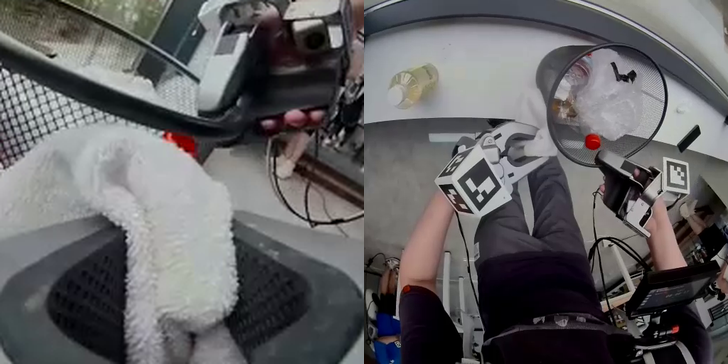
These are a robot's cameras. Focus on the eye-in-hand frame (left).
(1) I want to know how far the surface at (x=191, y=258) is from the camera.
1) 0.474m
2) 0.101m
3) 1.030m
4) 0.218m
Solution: 2) 0.101m
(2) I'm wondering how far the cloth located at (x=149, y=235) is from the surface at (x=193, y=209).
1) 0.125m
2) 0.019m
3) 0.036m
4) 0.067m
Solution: 2) 0.019m
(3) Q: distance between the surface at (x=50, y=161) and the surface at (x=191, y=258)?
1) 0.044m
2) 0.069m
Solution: 2) 0.069m
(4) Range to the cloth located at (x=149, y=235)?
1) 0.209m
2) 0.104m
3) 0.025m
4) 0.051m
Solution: 2) 0.104m
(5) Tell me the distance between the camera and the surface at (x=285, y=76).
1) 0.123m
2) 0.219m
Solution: 2) 0.219m
